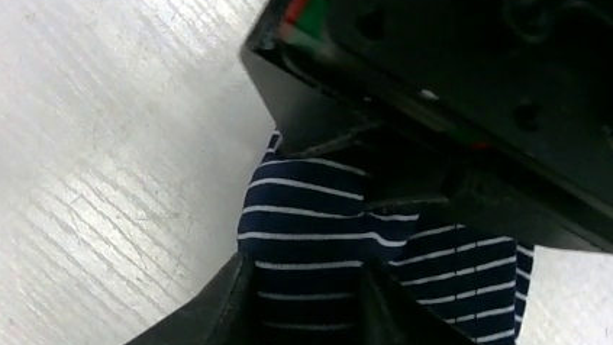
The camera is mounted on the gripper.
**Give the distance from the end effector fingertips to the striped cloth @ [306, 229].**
1.4 cm

